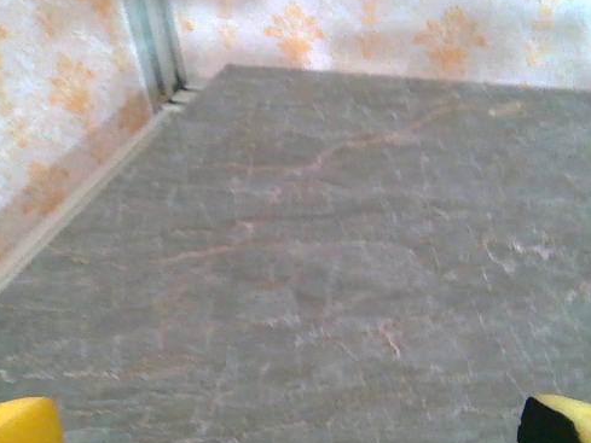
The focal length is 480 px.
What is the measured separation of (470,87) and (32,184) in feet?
1.277

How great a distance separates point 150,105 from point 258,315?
34.8cm

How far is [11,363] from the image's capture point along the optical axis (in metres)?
0.234

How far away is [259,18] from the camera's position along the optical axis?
0.474 metres

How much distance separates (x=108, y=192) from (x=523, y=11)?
0.362 metres

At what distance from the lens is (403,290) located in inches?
10.16

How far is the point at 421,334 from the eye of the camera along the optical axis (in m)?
0.236

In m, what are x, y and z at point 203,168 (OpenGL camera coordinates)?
(-0.070, 0.040, -0.361)

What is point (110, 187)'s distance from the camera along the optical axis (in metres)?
0.349

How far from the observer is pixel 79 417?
8.25 inches

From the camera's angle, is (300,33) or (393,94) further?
(300,33)

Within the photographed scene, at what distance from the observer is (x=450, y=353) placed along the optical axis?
22.7cm

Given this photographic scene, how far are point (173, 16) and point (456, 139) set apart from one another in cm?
31.8

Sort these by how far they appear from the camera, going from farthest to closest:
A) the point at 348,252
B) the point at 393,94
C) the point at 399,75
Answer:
the point at 399,75
the point at 393,94
the point at 348,252

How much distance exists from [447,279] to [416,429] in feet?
0.299

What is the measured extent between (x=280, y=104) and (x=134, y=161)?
14.0cm

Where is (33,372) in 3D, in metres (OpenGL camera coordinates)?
(-0.132, -0.076, -0.229)

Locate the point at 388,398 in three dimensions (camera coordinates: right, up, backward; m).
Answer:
(0.042, -0.079, -0.210)

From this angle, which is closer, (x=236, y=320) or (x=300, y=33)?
(x=236, y=320)

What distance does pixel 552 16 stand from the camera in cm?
39.8

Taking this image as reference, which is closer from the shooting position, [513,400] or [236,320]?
[513,400]

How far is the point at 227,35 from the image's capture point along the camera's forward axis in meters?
0.494

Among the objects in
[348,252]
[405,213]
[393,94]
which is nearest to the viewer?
[348,252]
